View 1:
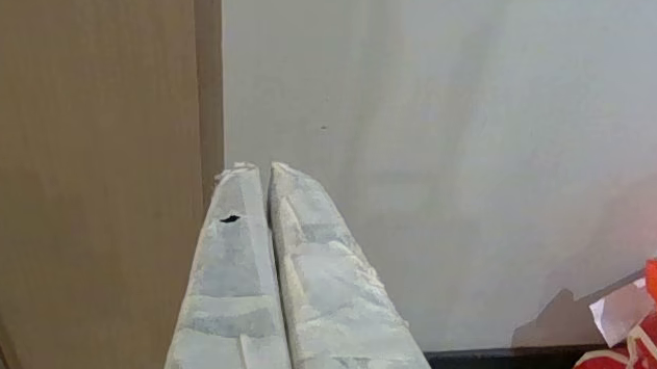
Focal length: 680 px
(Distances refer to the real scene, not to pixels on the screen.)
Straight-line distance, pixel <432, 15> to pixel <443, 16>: 0.3 inches.
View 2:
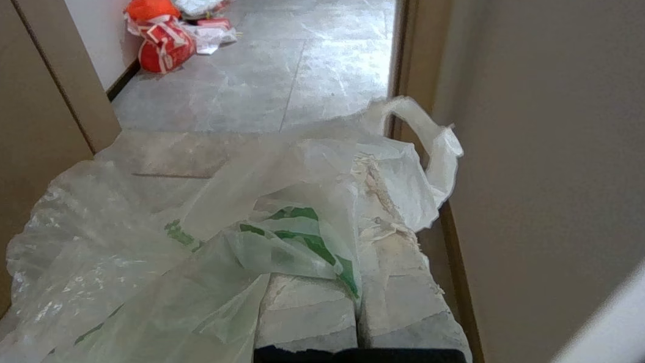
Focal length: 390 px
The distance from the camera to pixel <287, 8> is 92.1 inches.
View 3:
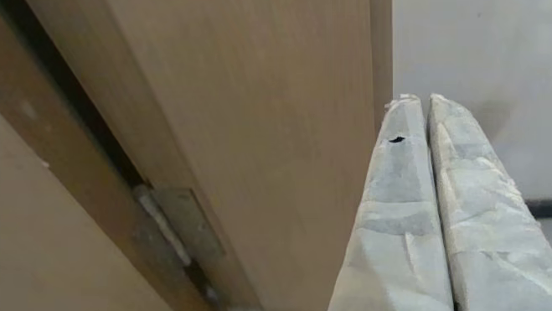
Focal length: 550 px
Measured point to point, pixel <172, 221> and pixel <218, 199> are 3.5 inches apart.
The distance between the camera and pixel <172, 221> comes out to 25.3 inches.
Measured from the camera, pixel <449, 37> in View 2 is 35.1 inches away.
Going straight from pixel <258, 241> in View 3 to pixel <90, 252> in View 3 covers 7.0 inches.
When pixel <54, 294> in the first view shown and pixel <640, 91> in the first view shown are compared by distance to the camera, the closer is pixel <54, 294> in the first view shown.
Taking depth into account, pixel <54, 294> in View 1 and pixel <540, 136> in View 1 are 18.9 inches apart.
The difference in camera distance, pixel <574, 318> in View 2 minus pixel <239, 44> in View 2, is -59.6 inches.
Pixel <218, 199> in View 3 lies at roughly 22.7 inches from the camera.
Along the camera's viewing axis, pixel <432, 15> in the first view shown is 23.3 inches out.
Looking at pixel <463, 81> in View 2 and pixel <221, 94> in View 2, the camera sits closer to pixel <463, 81> in View 2.
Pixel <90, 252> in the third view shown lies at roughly 22.1 inches from the camera.
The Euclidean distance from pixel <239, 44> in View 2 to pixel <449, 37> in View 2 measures 53.5 inches.
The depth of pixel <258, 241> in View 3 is 25.5 inches.
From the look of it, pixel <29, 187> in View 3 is 18.7 inches from the camera.
